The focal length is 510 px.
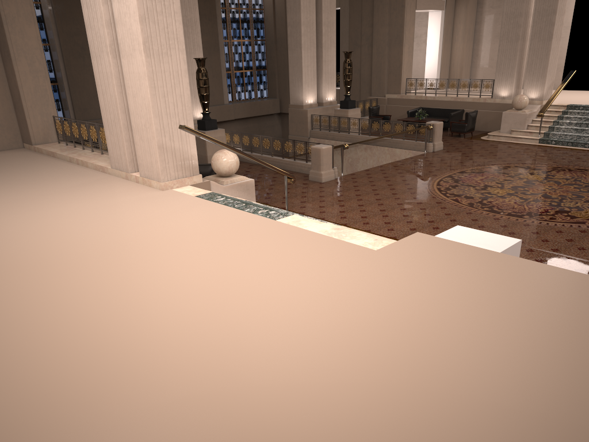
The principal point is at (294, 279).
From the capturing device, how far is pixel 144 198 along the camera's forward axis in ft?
24.7

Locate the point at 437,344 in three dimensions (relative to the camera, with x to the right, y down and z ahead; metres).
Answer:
(1.01, 0.46, 3.58)

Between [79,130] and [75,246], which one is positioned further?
[79,130]

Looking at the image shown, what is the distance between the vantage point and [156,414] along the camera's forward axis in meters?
2.99

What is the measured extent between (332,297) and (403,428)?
66.0 inches

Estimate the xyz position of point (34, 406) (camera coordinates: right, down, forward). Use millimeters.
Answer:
(-1587, 778, 3097)

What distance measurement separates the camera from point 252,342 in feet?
12.1

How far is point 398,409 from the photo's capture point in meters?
2.96

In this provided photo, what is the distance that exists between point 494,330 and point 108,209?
541cm

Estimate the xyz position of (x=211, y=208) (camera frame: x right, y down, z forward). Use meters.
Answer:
(-1.14, -0.97, 6.93)

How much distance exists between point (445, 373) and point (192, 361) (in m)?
1.69

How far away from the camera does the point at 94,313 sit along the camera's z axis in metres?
4.19

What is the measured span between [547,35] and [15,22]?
49.2 ft

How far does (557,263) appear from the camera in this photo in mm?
7208

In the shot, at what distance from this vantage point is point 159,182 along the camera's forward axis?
7.88 m

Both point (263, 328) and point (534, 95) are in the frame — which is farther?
point (534, 95)

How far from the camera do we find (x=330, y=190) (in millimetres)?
11332

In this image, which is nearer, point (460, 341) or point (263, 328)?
point (460, 341)

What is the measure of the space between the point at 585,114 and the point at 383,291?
15.1m

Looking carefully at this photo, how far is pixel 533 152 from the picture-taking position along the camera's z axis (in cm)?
1449

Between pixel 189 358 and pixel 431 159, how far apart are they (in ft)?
39.8

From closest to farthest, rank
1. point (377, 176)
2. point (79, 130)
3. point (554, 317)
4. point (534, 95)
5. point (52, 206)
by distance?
1. point (554, 317)
2. point (52, 206)
3. point (79, 130)
4. point (377, 176)
5. point (534, 95)

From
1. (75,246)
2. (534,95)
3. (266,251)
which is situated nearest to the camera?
(266,251)
